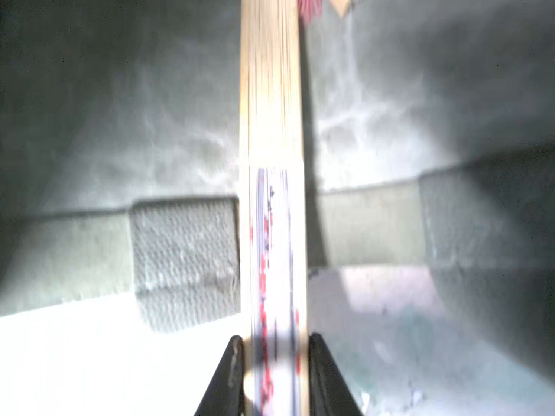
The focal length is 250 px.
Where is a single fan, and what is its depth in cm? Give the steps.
Pixel: (271, 164)
Edge pixels: (238, 194), (304, 193)
Size in the image = √((304 - 238)² + (194 - 193)²) = 66 px
Physical size ≈ 2.3 cm
Distance = focal length × physical size / size in the image = 250 × 2.3 / 66 = 8.7 cm
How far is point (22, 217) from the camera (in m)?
0.09
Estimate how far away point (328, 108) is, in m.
0.10
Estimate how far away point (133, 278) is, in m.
0.10
